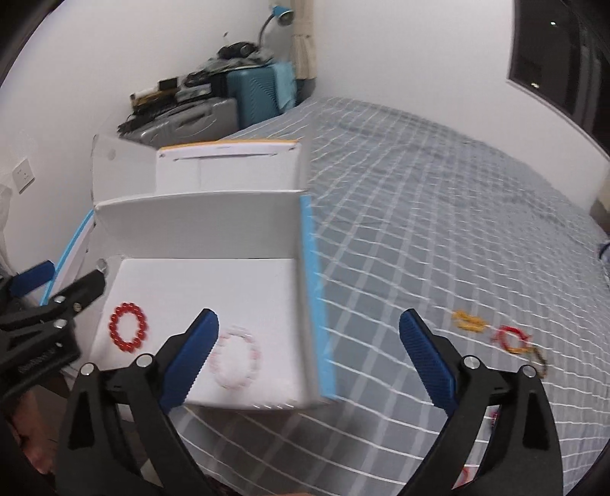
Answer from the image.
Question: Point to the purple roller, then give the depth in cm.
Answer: not in view

Question: Quick check: how far is the spot at pixel (344, 443) from the spot at pixel (316, 212)? (Unit: cm)
Answer: roughly 37.8 centimeters

